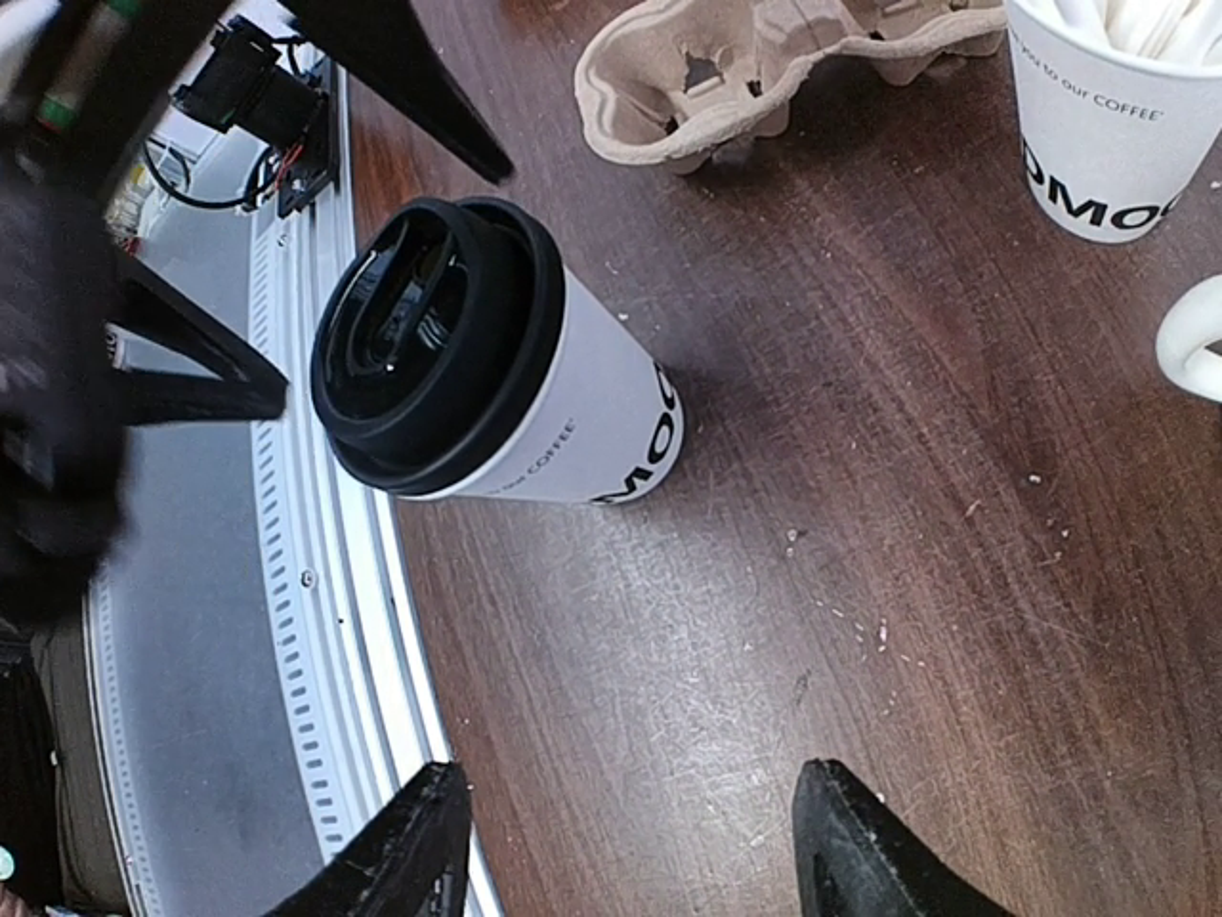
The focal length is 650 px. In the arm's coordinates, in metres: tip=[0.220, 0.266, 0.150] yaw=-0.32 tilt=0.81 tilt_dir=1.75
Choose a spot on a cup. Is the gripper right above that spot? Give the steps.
Cup: pixel (1117, 125)
Spot straight below the gripper: (808, 702)
Error right in the picture ≈ 0.125 m
Error up in the picture ≈ 0.146 m
Picture right, in the arm's axes = (cos(yaw), sin(yaw)) = (cos(-0.32), sin(-0.32)) = (0.949, -0.315)
Picture up, in the arm's axes = (-sin(yaw), cos(yaw)) = (0.315, 0.949)
Move = error right · picture right + error up · picture up = 0.125 · (0.949, -0.315) + 0.146 · (0.315, 0.949) = (0.165, 0.099) m
Target = tip + move = (0.220, 0.266) + (0.165, 0.099) = (0.385, 0.365) m
Length of the move = √(0.165² + 0.099²) = 0.192 m
Lined up (within 0.02 m)? 0.192 ≥ 0.02, so no
